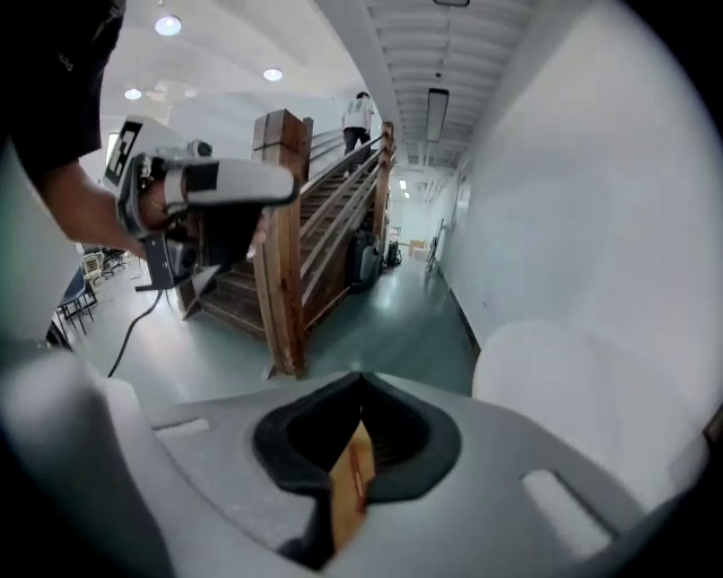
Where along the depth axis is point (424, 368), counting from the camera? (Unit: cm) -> 116 cm
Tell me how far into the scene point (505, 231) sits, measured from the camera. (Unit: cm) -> 111 cm
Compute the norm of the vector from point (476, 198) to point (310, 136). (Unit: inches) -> 123 in
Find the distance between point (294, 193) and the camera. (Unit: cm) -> 11 cm
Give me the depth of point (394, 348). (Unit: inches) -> 53 in
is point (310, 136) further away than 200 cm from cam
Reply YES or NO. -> YES
